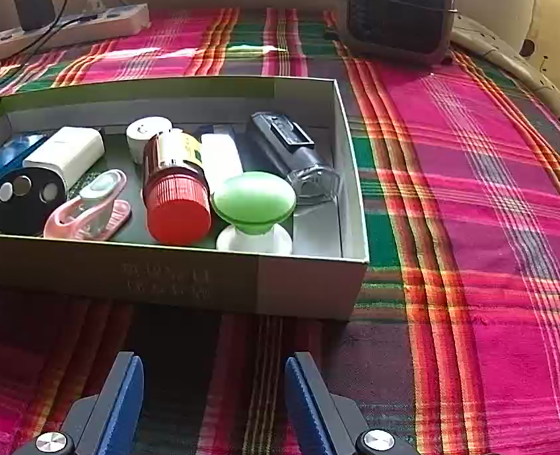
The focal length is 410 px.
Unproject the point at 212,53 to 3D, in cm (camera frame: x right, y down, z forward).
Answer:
(-6.0, -16.9, 36.4)

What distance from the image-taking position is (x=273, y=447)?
120mm

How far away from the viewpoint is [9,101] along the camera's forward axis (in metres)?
0.241

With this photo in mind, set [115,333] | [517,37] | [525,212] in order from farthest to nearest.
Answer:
[517,37] > [525,212] > [115,333]

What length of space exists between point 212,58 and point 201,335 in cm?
29.2

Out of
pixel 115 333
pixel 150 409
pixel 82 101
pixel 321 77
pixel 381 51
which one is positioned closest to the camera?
pixel 150 409

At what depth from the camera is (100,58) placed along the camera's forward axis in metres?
0.368

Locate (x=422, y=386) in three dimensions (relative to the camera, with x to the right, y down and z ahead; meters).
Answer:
(0.055, 0.058, 0.138)

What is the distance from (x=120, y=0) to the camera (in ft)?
1.613

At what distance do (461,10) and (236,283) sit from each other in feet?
1.879

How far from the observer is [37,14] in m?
0.415

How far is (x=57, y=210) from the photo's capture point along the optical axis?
162 millimetres

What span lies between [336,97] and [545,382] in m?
0.182

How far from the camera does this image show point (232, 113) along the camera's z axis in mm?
249

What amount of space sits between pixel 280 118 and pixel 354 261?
124 mm

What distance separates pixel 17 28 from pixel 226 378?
1.925ft

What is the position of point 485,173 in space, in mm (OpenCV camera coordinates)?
(137, -37, 244)

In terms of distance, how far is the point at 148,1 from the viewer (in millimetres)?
536

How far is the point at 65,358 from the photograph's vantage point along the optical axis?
0.137 metres

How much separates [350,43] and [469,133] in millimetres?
165

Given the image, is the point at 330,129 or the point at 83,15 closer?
the point at 330,129

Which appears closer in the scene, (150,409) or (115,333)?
(150,409)

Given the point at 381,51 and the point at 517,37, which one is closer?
the point at 381,51
